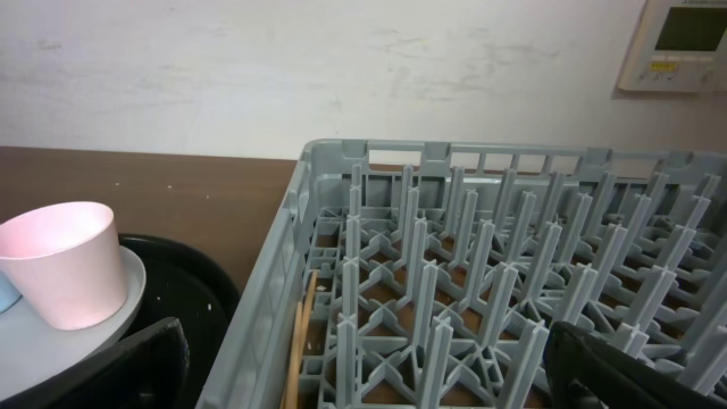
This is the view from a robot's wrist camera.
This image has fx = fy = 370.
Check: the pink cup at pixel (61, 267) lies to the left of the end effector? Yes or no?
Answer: Yes.
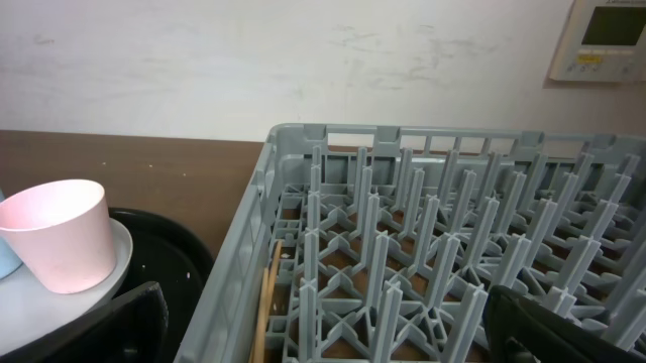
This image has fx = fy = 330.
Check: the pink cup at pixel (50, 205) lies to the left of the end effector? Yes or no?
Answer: Yes.
